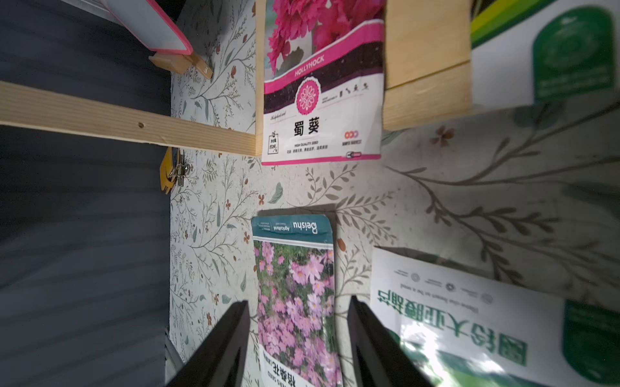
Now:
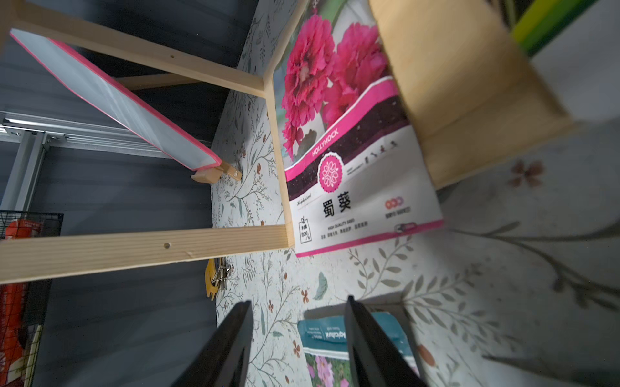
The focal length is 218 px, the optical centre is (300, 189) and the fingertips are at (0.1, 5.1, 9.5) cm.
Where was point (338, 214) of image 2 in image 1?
[306, 135]
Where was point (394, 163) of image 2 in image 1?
[361, 102]
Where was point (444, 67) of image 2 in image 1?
[423, 31]
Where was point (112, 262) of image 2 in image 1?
[85, 127]
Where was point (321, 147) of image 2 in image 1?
[305, 69]
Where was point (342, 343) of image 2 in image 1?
[285, 234]
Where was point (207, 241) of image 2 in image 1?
[181, 131]
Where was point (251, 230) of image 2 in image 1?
[224, 132]
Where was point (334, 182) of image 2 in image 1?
[309, 106]
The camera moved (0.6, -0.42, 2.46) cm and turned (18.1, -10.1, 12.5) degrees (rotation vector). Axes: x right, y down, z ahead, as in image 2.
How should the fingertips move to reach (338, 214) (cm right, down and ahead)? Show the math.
In image 1: (306, 135)
Lens distortion: small, but non-square pixels can throw off triangulation
Depth by eye ≈ 13.7 cm
Right of the camera ≈ 2.4 cm
Down from the camera ≈ 1.4 cm
Offset = (right, down, depth) - fingertips = (2.4, 1.4, 13.7) - (0.1, 5.1, 9.5) = (2.3, -3.7, 4.2) cm
Is that point where the fingertips would close? no
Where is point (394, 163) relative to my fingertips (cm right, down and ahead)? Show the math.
In image 1: (361, 102)
Lens distortion: small
Without the rotation = (361, 102) rotated by (-18.1, 10.1, -12.5) degrees = (385, 157)
Parallax in x = 385 - 394 = -9 px, too small to triangulate
Depth by eye ≈ 10.7 cm
Right of the camera = (x - centre x) * depth / focal length = (394 - 300) * 10.7 / 218 = 4.6 cm
Down from the camera = (y - centre y) * depth / focal length = (163 - 189) * 10.7 / 218 = -1.3 cm
Offset = (right, down, depth) - fingertips = (4.6, -1.3, 10.7) - (0.1, 5.1, 9.5) = (4.5, -6.4, 1.2) cm
Is that point where the fingertips would close? no
